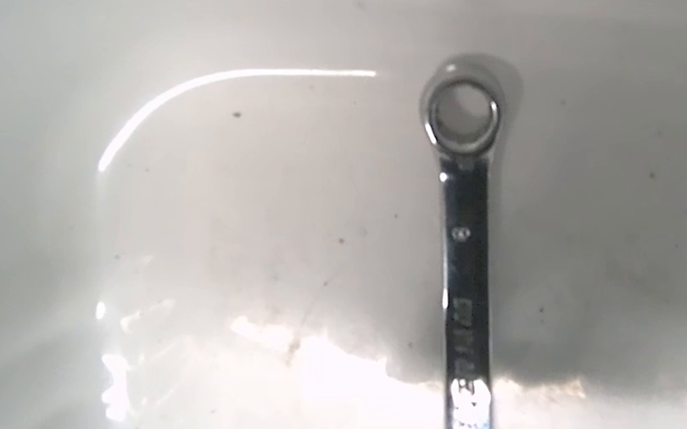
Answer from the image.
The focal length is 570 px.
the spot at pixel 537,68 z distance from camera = 0.10 meters
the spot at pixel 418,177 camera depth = 0.11 meters
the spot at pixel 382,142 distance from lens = 0.10 meters
